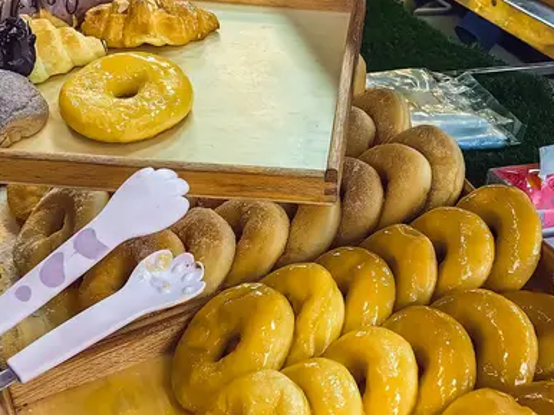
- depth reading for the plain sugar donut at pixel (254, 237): 36.3 inches
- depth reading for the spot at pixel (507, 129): 53.2 inches
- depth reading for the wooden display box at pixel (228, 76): 37.0 inches
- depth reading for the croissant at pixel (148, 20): 38.5 inches
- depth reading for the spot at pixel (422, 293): 35.2 inches
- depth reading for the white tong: 29.2 inches
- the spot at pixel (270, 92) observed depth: 35.8 inches
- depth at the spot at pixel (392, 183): 37.6 inches
